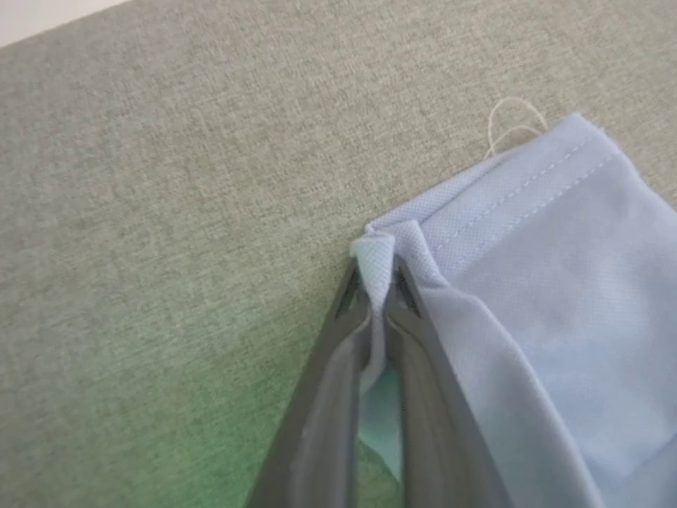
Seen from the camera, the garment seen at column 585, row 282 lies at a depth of 105 millimeters.
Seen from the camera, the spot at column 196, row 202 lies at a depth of 107 millimeters.
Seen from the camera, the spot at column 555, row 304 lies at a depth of 106 millimeters.
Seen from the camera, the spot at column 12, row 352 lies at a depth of 101 millimeters.
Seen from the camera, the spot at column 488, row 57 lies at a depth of 115 millimeters.
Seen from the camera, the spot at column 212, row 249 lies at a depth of 106 millimeters.
